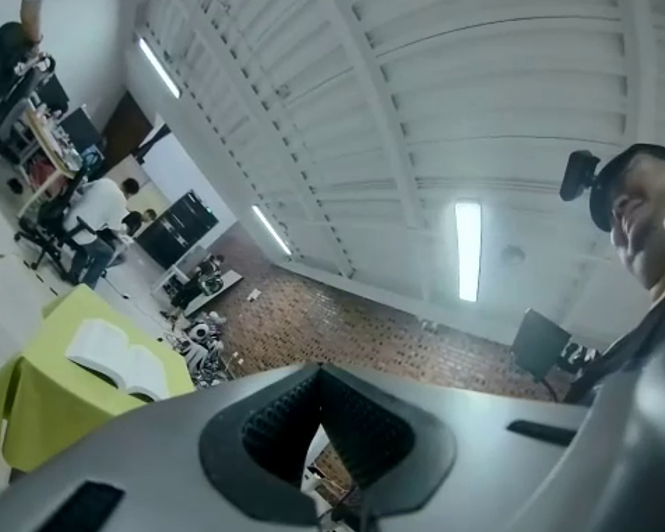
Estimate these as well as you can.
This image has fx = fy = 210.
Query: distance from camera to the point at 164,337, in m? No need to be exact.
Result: 2.60 m
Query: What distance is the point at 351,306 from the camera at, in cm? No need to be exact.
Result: 356 cm
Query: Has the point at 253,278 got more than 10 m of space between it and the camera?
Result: no
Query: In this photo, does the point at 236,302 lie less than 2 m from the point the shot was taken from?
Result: no
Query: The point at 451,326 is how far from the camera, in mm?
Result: 2633 mm
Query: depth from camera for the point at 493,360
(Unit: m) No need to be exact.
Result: 2.10 m
